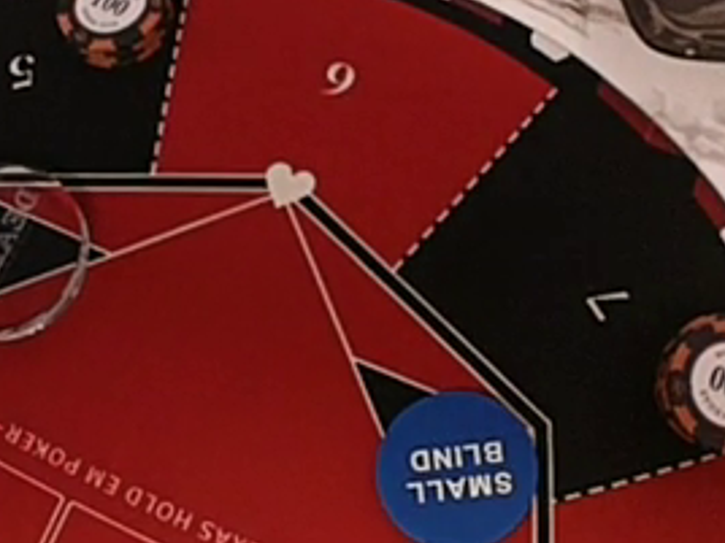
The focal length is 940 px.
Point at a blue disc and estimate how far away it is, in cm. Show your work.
Pixel: (458, 468)
Edges: (380, 471), (536, 471)
Size in pixels = 536 - 380 = 156 px
Physical size ≈ 4.7 cm
Depth = focal length · physical size / size in pixels = 940 · 4.7 / 156 = 28.3 cm
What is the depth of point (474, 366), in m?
0.28
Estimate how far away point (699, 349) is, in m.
0.26
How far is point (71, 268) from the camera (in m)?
0.30
